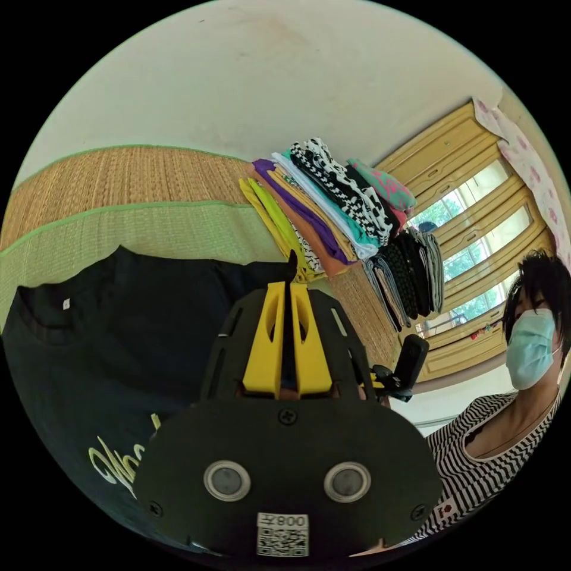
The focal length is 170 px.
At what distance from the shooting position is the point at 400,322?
29.70 inches

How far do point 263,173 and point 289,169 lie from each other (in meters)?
0.080

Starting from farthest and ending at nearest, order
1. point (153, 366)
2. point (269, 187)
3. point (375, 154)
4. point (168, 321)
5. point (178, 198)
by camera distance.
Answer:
point (375, 154) → point (269, 187) → point (178, 198) → point (168, 321) → point (153, 366)

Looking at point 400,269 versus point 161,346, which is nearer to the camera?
point 161,346

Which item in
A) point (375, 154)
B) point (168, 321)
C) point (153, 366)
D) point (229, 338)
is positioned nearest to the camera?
point (229, 338)

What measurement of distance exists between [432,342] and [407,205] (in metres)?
1.150

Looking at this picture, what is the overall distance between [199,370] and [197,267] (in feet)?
0.549

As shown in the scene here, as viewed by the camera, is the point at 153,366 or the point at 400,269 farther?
the point at 400,269

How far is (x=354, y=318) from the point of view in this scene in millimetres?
546

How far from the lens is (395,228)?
0.685 m

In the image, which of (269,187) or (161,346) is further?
(269,187)

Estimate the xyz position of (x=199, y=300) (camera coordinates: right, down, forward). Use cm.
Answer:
(-13.9, 1.5, 24.3)

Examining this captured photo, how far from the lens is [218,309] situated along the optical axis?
0.841ft

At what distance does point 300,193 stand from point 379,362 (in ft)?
2.033

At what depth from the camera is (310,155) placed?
0.334 meters

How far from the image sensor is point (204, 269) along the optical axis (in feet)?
0.895

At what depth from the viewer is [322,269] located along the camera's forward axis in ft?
1.446

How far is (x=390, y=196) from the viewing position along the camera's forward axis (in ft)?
2.038

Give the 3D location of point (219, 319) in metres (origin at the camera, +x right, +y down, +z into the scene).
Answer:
(-0.108, 0.045, 0.250)

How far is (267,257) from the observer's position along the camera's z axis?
39.7 cm

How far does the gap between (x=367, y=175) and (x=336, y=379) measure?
869 mm

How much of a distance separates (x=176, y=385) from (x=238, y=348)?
18.4cm

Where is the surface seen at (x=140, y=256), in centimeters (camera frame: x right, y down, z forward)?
(-22.9, -5.3, 19.6)
